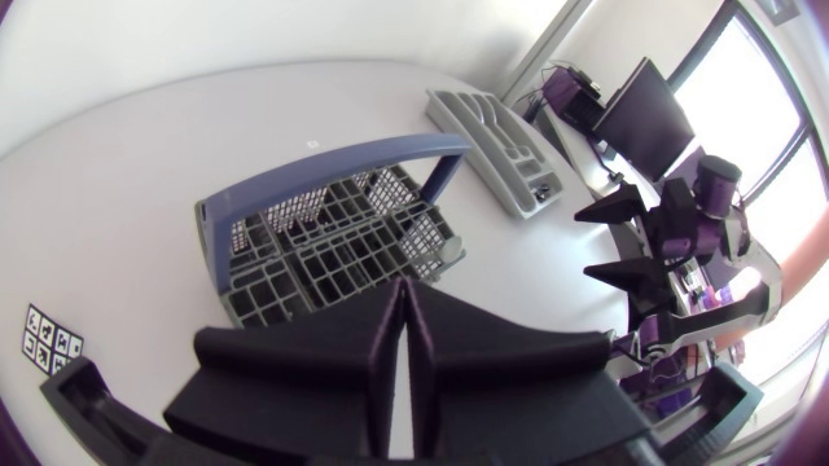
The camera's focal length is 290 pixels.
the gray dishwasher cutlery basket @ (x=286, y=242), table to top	217 mm
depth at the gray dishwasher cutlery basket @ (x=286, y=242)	220 mm
